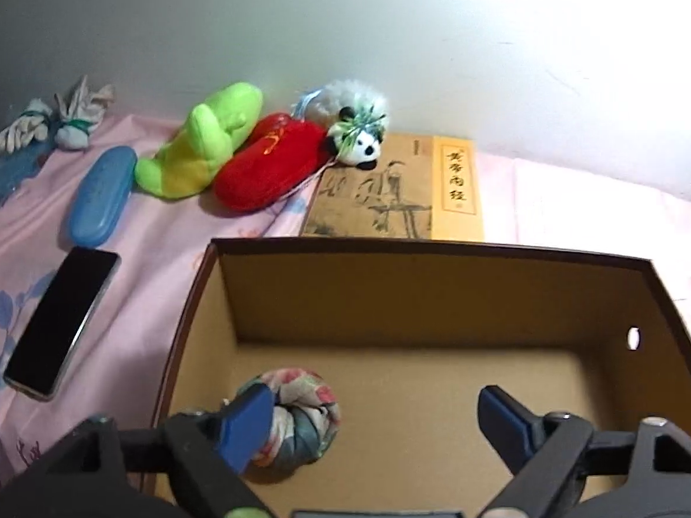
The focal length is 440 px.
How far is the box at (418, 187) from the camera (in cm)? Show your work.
True size ~ 18.2 cm
Opposite edges: (318, 184), (478, 189)
Size in pixels = sqrt((478 - 318)**2 + (189 - 184)**2) = 160 px
Distance = focal length * true size / size in pixels = 440 * 18.2 / 160 = 50.0 cm
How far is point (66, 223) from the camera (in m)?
0.425
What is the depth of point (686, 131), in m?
0.486
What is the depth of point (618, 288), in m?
0.308
